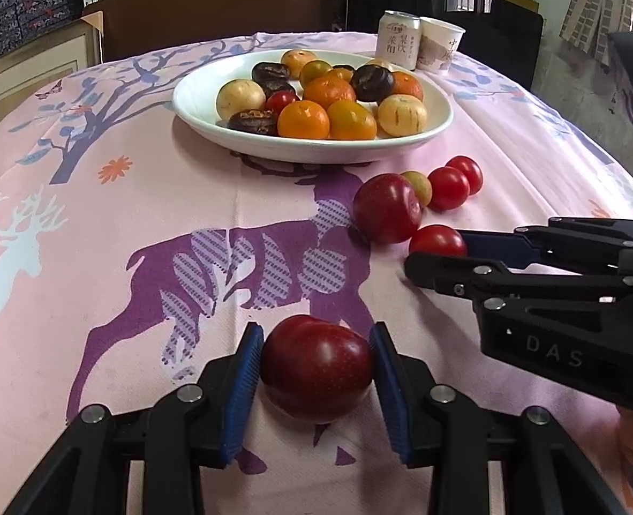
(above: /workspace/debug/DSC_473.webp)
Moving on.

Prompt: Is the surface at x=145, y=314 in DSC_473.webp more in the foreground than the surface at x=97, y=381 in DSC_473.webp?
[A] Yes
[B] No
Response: B

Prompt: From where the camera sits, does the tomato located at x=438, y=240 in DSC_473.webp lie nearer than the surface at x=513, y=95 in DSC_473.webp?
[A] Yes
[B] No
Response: A

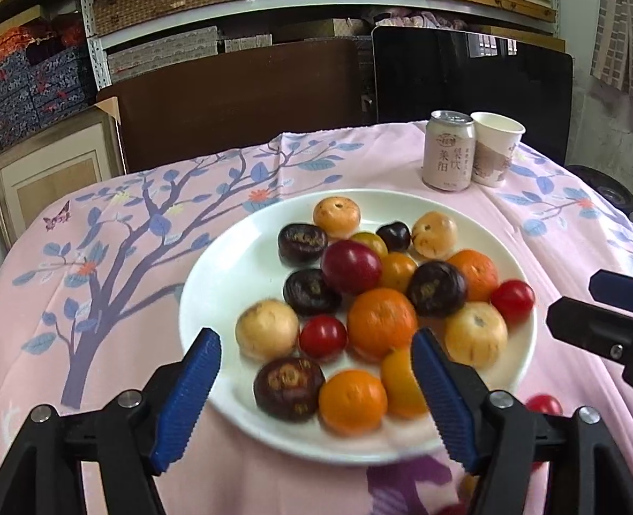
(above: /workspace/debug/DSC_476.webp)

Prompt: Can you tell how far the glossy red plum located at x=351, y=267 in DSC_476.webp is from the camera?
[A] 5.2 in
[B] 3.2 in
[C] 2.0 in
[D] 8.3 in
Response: D

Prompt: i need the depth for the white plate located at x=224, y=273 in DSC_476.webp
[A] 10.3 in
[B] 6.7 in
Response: A

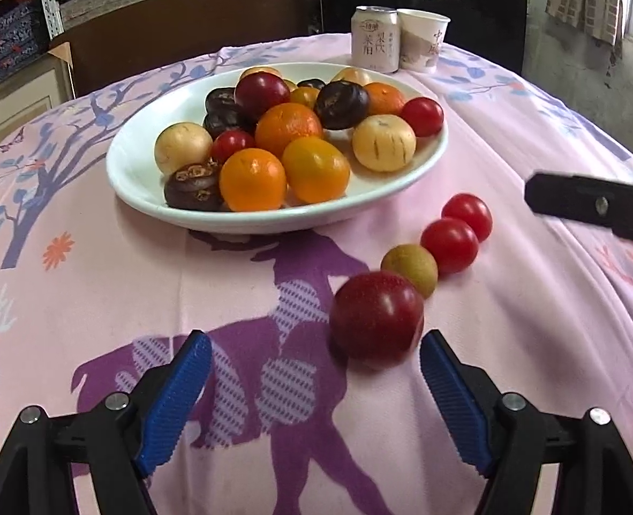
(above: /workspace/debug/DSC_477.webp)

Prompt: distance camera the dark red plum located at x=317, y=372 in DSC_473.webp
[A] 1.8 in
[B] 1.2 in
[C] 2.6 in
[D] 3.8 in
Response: D

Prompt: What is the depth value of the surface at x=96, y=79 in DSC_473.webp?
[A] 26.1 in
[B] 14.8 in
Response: B

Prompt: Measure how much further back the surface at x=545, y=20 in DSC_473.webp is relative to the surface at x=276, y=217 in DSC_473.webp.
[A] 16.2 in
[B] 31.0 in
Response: B

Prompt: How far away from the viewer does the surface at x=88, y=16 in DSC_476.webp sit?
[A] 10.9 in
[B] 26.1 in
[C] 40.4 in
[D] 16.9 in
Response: B

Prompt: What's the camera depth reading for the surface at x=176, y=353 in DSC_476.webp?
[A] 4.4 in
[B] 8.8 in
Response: B

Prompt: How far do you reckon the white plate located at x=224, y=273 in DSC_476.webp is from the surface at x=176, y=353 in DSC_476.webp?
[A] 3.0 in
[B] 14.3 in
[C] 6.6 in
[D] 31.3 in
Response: A

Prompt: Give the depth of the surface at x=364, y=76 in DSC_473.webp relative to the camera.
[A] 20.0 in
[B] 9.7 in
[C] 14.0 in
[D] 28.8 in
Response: B

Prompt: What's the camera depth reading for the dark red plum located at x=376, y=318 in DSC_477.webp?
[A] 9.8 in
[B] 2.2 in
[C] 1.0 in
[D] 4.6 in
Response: D

